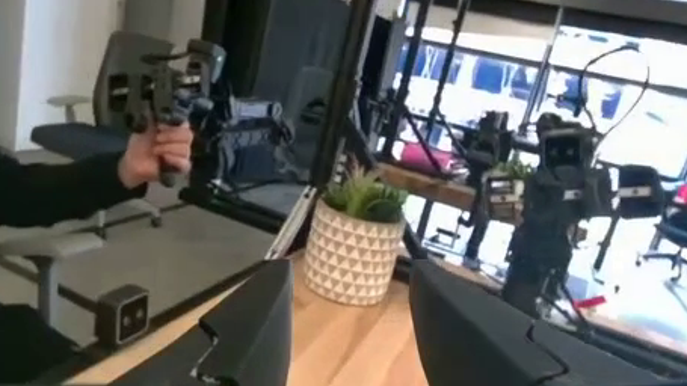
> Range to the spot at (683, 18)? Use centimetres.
415.2 centimetres
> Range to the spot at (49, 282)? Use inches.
34.9 inches
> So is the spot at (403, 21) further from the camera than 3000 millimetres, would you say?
Yes
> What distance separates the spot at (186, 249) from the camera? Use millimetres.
2747 millimetres
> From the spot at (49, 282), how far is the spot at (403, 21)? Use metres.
4.113 metres
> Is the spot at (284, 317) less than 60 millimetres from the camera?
No
